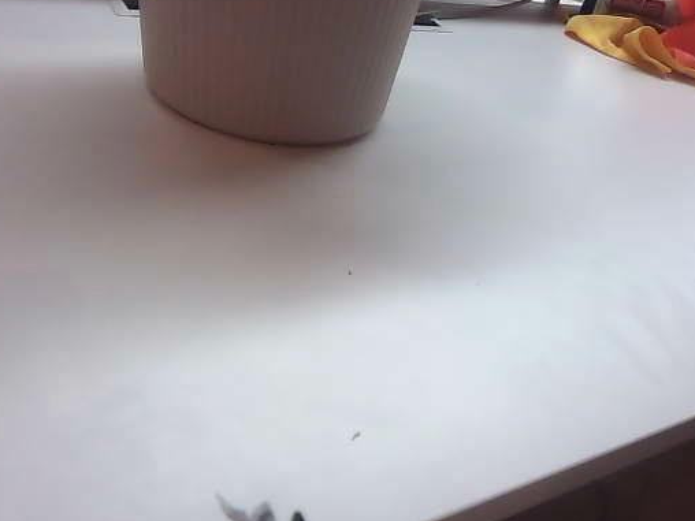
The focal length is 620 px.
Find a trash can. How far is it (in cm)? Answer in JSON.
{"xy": [285, 40], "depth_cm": 38.9}
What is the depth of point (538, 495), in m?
0.260
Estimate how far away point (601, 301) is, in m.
0.367
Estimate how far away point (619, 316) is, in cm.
35.8
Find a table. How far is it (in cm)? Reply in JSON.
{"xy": [307, 301], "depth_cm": 31.5}
